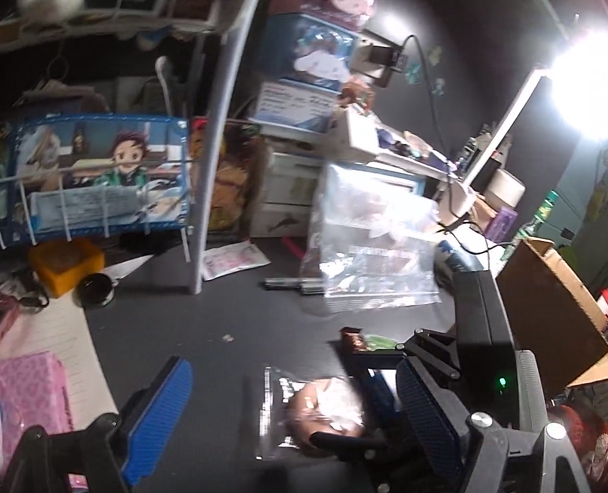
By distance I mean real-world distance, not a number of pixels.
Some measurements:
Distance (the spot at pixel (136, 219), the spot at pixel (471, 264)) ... 0.47 meters
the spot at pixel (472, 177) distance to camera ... 0.51 meters
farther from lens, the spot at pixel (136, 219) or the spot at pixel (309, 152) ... The spot at pixel (309, 152)
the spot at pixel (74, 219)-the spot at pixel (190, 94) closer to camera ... The spot at pixel (74, 219)
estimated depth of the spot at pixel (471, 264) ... 0.43 meters
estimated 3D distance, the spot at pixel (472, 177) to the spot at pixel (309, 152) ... 0.37 meters
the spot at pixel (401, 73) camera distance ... 0.48 meters
